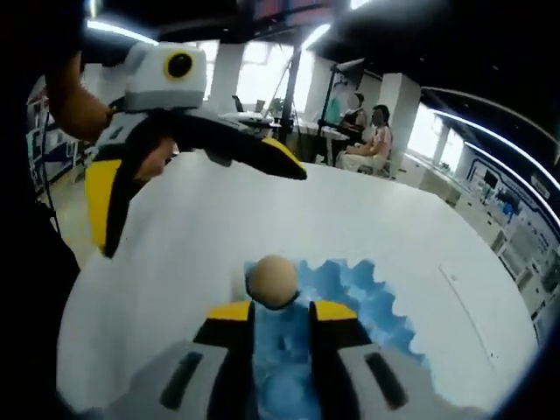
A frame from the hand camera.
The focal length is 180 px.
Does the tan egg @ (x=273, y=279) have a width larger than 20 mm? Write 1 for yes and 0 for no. 1
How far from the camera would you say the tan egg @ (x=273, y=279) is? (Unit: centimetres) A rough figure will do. ~13 cm
